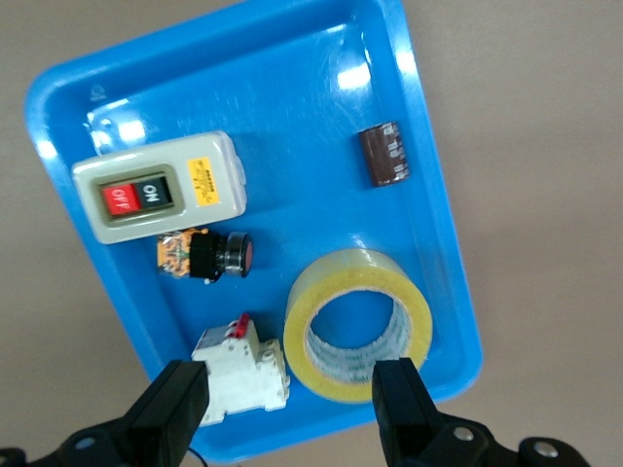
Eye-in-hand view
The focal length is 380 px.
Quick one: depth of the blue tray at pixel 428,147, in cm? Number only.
26.5

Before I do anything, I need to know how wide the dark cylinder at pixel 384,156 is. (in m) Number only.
0.028

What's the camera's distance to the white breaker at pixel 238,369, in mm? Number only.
296

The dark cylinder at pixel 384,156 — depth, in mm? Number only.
268

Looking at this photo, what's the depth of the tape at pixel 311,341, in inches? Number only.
12.2

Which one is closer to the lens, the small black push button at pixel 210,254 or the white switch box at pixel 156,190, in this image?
white switch box

